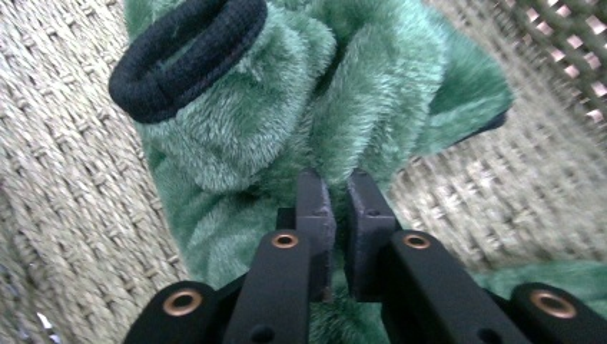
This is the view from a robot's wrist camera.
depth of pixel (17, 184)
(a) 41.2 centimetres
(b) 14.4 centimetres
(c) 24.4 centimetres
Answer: b
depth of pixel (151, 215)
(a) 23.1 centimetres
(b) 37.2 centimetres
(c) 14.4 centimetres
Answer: c
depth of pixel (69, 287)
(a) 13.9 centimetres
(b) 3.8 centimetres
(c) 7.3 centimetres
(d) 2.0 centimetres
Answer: a
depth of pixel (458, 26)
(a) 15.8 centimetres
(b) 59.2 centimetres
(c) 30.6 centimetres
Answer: a
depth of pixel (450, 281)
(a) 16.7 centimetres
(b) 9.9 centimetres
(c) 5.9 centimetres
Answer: c
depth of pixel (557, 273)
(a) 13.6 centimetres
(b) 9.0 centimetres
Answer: a
